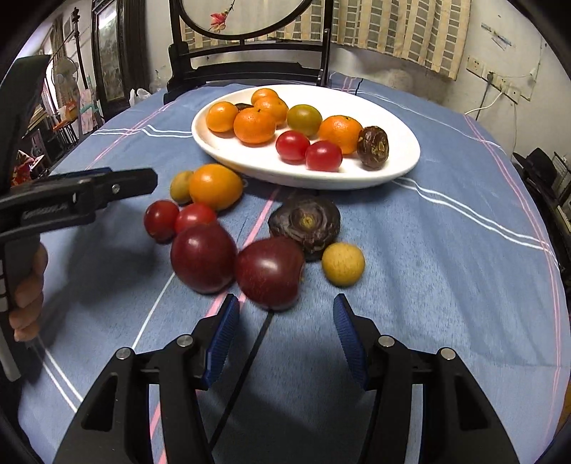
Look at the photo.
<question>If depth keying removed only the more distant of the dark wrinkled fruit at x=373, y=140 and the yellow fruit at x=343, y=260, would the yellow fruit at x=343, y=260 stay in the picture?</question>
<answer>Yes</answer>
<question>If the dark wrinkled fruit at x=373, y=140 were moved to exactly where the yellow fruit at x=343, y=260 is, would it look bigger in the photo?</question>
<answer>Yes</answer>
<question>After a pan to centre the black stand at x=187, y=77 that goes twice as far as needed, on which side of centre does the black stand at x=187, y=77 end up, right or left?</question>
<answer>Right</answer>
